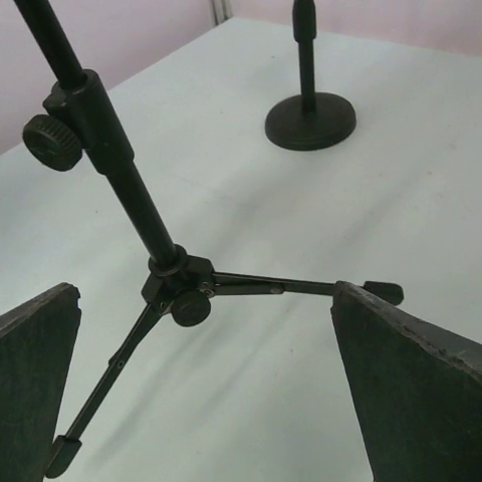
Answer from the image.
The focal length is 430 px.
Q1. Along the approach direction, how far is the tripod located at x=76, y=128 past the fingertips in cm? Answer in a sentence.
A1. Ignoring sideways offset, the tripod located at x=76, y=128 is ahead of the fingertips along the gripper's axis by 5.8 cm.

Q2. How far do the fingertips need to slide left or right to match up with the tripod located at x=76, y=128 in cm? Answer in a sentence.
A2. Relative to the jaws, the side-to-side position of the tripod located at x=76, y=128 is 4.9 cm to the left.

